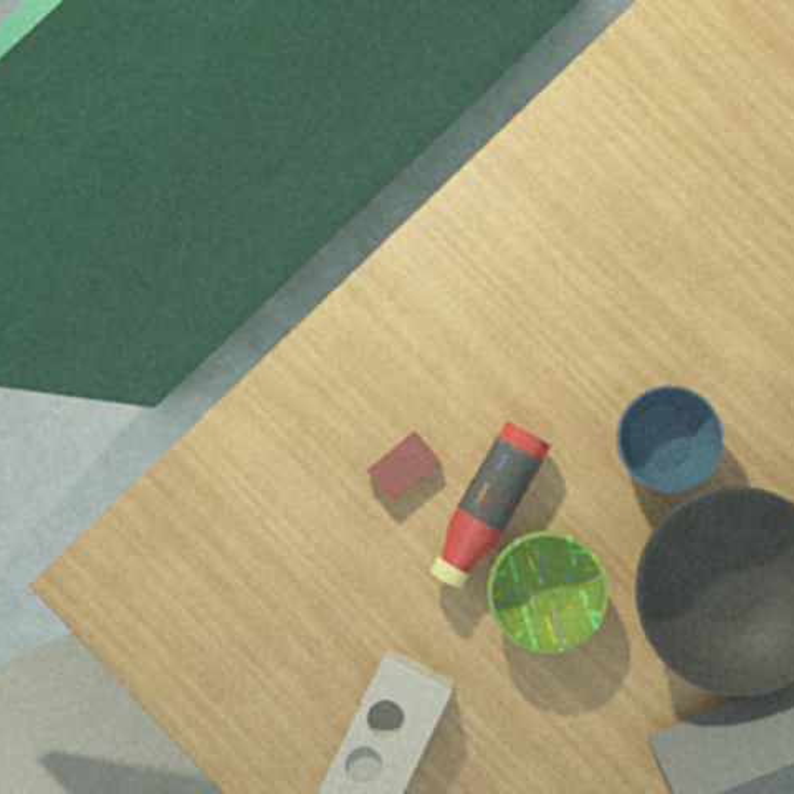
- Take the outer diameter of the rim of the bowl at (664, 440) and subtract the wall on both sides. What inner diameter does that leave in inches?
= 3
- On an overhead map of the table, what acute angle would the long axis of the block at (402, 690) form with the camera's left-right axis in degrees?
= 64
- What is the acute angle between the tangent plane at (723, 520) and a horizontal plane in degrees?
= 39
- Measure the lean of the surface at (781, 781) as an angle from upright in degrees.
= 63
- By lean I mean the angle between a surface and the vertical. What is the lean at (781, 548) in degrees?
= 48
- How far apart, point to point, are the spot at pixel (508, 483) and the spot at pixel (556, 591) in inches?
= 4
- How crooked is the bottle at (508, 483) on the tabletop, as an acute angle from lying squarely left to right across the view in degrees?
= 60
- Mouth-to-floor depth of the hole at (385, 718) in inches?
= 1
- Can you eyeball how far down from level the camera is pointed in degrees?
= 84
